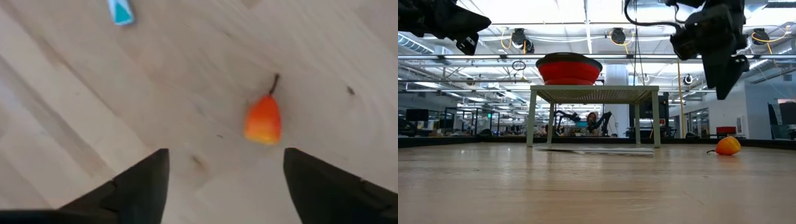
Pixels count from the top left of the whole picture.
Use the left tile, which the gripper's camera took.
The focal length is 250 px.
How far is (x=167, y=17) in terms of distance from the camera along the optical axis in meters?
0.196

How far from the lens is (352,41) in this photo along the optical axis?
0.557 ft

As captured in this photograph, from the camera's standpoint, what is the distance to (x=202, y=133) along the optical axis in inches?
8.39

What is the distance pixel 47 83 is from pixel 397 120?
0.292 metres

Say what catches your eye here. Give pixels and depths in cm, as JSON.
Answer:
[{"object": "small orange fruit", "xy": [263, 121], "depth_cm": 17.6}]

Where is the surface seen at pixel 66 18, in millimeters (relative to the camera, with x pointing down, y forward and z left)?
(-80, 217, 114)

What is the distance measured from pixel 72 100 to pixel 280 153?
194 mm

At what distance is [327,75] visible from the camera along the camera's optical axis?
0.587 ft

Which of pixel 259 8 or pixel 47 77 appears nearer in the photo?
pixel 259 8

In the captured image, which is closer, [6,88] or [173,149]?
[173,149]

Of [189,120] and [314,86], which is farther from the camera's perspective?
[189,120]

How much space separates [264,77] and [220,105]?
0.040 m

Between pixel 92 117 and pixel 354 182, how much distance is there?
0.722 ft

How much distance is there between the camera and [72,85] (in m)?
0.232

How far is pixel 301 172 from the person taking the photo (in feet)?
0.291

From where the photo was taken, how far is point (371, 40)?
0.167m

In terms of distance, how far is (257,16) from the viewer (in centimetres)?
18.1

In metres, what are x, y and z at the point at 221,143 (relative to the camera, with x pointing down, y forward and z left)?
(0.026, 0.211, -0.019)
